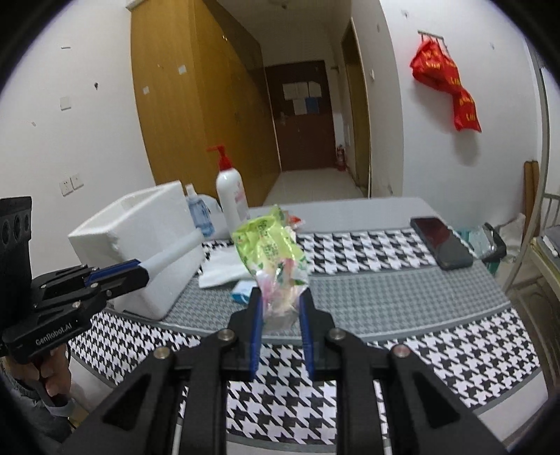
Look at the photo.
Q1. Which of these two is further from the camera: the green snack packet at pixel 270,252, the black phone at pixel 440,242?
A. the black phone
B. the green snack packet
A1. A.

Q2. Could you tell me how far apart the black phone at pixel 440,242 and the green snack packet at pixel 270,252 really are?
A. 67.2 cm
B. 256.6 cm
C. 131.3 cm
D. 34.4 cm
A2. D.

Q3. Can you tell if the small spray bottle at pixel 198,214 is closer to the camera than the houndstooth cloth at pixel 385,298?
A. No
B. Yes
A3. A.

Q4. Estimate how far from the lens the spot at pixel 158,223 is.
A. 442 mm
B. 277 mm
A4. B.

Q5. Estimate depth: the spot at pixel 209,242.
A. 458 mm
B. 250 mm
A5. A.

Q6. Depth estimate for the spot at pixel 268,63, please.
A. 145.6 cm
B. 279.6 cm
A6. B.

